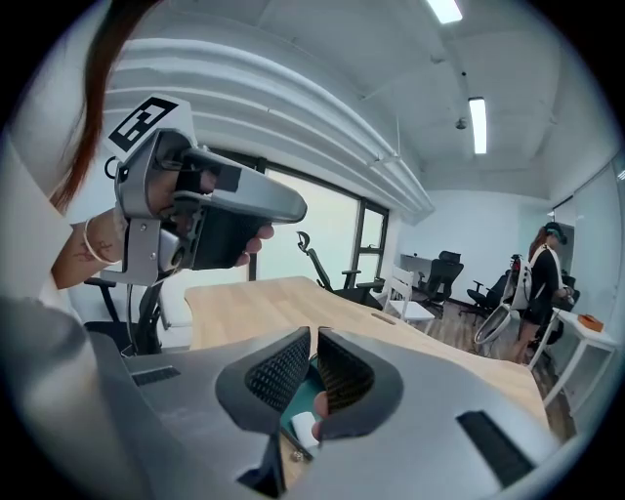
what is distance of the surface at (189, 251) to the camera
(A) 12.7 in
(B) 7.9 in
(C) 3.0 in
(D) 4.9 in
D

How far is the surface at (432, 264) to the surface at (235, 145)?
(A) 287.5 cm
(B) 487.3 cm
A

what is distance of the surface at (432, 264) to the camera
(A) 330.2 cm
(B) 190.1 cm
B

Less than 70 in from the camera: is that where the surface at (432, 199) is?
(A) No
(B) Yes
A

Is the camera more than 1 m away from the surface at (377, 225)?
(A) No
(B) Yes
B

